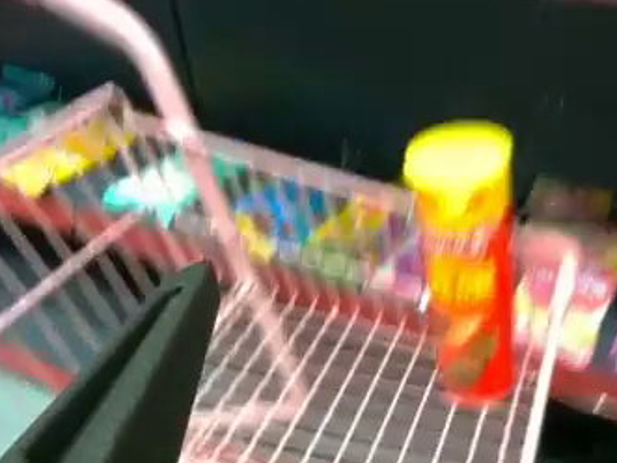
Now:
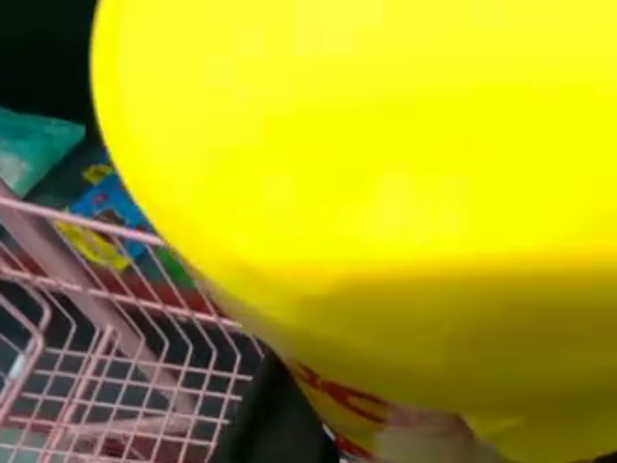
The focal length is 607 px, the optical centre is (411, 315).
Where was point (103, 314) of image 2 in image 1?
[250, 267]
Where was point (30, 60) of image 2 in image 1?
[227, 106]
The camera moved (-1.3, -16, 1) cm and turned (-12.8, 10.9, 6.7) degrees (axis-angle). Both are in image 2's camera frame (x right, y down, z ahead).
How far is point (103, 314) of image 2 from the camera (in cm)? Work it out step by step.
In image 1: (250, 267)
Lens distortion: small
With the camera's turn undone = (250, 267) rotated by (12.8, -10.9, -6.7) degrees = (94, 146)
Disparity in y = 146 - 314 = -168 px
Pixels from centre = 146 - 315 = -169 px
Depth = (focal length * move down - pixels from centre * move ahead) / disparity = (607 * (-16) - (-169) * 1) / (-168) = (-9712 - (-169)) / (-168) = -9543 / (-168) = 56.8 cm
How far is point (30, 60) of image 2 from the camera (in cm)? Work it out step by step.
In image 1: (227, 106)
Lens distortion: small
With the camera's turn undone = (227, 106) rotated by (12.8, -10.9, -6.7) degrees = (23, -53)
Disparity in y = -53 - 60 = -113 px
Pixels from centre = -53 - 315 = -368 px
Depth = (focal length * move down - pixels from centre * move ahead) / disparity = (607 * (-16) - (-368) * 1) / (-113) = (-9712 - (-368)) / (-113) = -9344 / (-113) = 82.7 cm
